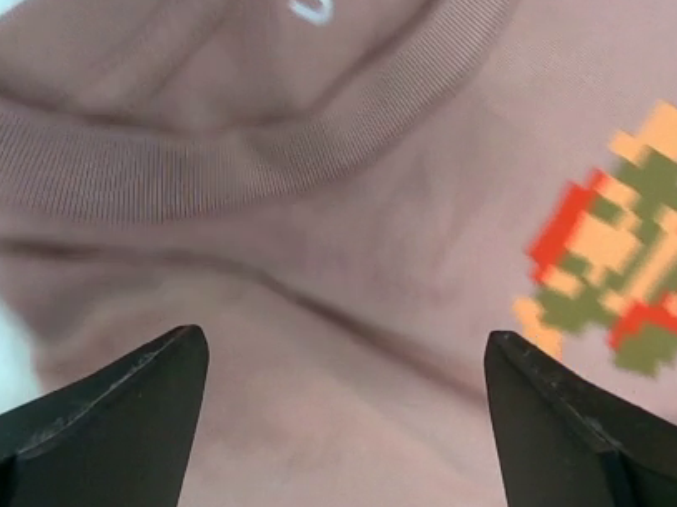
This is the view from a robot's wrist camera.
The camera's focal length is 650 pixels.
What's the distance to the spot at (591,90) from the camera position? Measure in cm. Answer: 18.5 cm
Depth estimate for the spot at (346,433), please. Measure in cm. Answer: 21.6 cm
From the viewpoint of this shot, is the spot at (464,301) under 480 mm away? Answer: yes
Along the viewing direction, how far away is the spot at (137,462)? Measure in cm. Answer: 11.0 cm
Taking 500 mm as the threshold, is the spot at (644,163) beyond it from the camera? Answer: no
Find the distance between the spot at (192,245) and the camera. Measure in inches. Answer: 6.7 in
